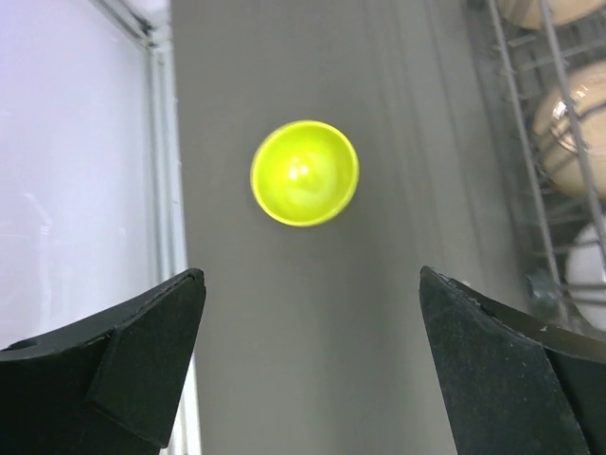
Question: What's the lateral misalignment of the white bowl at <583, 263> relative to the jaws (mm)? A rough figure will do. Number only. Use signs: + is right.
Answer: 209

Question: Which side would I find the dish rack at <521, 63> on relative to my fingers, left or right?
Answer: right

Question: Question for the scene: gripper goes 200 millimeters ahead in its facing direction — is the dish rack still beyond it? Yes or no?
Answer: yes

Question: How far to the side of the end effector does the yellow-green bowl at <306, 168> lie (mm)? A rough figure will do. Number only. Positive means right.
Answer: -5

Question: Sideways move to line up with the beige bowl at <523, 18>, please. [mm] A rough figure will do. Number only. Use signs: + is right.
Answer: 201

